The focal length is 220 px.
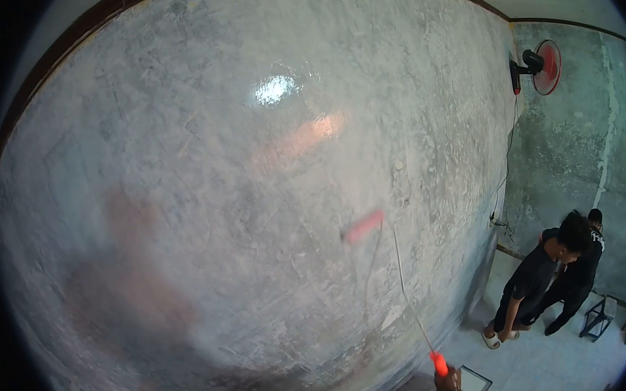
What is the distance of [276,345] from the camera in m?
0.466

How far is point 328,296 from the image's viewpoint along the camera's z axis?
50.2 centimetres

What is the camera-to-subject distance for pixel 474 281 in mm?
1215

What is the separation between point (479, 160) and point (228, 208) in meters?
0.938

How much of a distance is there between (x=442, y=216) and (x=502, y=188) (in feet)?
2.816

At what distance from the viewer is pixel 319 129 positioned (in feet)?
1.232

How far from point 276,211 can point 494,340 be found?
2.356 meters

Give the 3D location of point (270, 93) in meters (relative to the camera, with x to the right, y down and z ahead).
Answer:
(-0.070, -0.159, 0.319)

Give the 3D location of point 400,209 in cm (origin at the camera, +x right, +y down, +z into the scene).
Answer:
(22.3, 3.6, 53.8)

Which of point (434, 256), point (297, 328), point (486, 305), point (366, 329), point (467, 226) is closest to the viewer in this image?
point (297, 328)

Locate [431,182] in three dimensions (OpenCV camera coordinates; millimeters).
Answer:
(348, -40, 585)

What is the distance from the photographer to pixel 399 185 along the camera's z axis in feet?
1.687

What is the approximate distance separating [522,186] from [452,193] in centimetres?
182.0

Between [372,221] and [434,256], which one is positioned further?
[434,256]

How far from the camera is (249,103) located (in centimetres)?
31.0

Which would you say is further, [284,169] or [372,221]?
[372,221]

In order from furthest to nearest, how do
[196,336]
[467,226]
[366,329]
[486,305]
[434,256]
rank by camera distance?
[486,305]
[467,226]
[434,256]
[366,329]
[196,336]

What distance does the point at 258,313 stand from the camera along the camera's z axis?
1.376ft

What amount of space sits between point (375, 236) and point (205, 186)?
0.392 m

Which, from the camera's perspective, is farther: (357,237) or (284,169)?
(357,237)

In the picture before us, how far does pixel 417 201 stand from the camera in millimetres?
569

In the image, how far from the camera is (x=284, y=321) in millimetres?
458

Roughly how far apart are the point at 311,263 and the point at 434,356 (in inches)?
17.15
